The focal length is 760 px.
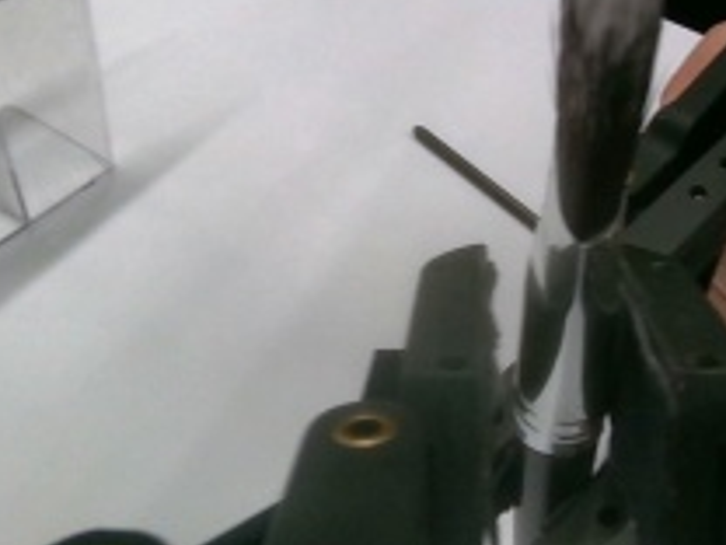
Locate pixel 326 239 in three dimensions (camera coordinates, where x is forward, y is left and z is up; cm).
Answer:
(29.6, 1.3, 1.3)

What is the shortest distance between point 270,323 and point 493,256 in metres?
0.092

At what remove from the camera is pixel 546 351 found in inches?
3.23

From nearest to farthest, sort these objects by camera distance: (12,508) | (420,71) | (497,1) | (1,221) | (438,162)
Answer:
(12,508) < (1,221) < (438,162) < (420,71) < (497,1)

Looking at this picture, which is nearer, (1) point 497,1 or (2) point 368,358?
(2) point 368,358

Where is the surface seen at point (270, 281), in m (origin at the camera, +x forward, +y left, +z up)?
(0.281, 0.032, -0.003)

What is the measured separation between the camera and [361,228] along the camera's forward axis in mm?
301

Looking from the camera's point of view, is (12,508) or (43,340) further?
(43,340)

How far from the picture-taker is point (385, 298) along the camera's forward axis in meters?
0.280

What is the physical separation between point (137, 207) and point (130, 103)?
6.2cm

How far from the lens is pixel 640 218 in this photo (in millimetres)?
134

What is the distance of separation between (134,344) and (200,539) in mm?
70

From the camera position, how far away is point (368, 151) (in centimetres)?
33.1

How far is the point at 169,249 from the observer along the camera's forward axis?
11.21 inches

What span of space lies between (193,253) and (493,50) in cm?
20.2

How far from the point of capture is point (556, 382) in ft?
0.272

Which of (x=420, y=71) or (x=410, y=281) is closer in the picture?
(x=410, y=281)

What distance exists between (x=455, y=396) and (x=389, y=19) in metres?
0.360

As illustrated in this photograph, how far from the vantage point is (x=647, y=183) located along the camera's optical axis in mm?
139

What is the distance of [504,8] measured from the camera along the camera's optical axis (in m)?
0.423

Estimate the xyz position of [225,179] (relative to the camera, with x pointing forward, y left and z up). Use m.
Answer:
(0.311, 0.053, 0.037)

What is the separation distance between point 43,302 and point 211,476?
0.279ft

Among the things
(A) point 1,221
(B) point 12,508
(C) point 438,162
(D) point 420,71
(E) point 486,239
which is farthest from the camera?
(D) point 420,71
